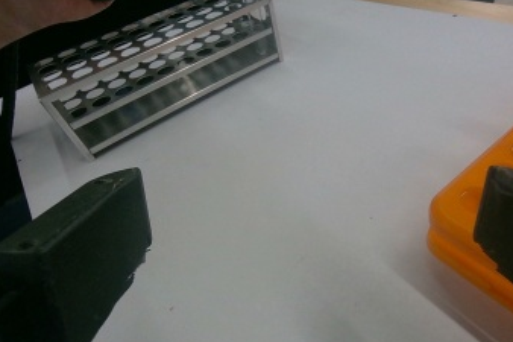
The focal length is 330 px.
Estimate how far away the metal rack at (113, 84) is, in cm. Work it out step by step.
Physical size: about 24.1 cm
Edges: (52, 115), (276, 23)
Size in pixels = sqrt((276 - 52)^2 + (115 - 23)^2) = 242 px
Depth = focal length * physical size / size in pixels = 330 * 24.1 / 242 = 32.9 cm
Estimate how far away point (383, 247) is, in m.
0.201
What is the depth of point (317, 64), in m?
0.378
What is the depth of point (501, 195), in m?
0.076
